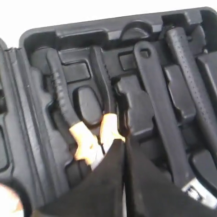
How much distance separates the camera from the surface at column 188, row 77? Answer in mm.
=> The surface at column 188, row 77 sits about 218 millimetres away.
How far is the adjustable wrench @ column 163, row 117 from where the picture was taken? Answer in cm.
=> I'd say 20.1 centimetres.
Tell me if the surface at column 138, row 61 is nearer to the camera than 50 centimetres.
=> Yes
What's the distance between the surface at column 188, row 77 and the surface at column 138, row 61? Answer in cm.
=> Straight line: 5.4 centimetres.
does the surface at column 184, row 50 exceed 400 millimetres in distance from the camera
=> No
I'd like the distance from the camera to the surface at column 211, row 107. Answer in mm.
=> It's roughly 218 millimetres from the lens.
